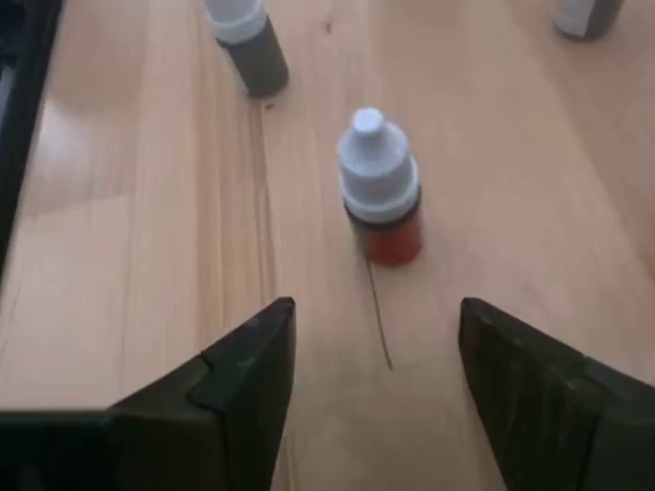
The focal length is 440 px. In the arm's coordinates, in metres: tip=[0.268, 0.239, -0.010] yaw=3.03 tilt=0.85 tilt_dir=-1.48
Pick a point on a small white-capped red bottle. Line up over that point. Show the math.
Small white-capped red bottle: pixel (380, 191)
Where the gripper would land: (387, 321)
Error right in the image ≈ 0.003 m
Error up in the image ≈ 0.017 m
Image right, in the arm's axes = (cos(yaw), sin(yaw)) = (cos(3.03), sin(3.03)) = (-0.994, 0.111)
Image up, in the arm's axes = (-sin(yaw), cos(yaw)) = (-0.111, -0.994)
Move = error right × image right + error up × image up = 0.003 × (-0.994, 0.111) + 0.017 × (-0.111, -0.994) = (-0.005, -0.017) m
New position = tip + move = (0.268, 0.239) + (-0.005, -0.017) = (0.263, 0.222) m
Length of the move = √((-0.005)² + (-0.017)²) = 0.018 m
Lined up before moving (within 0.02 m)? 0.018 < 0.02, so yes
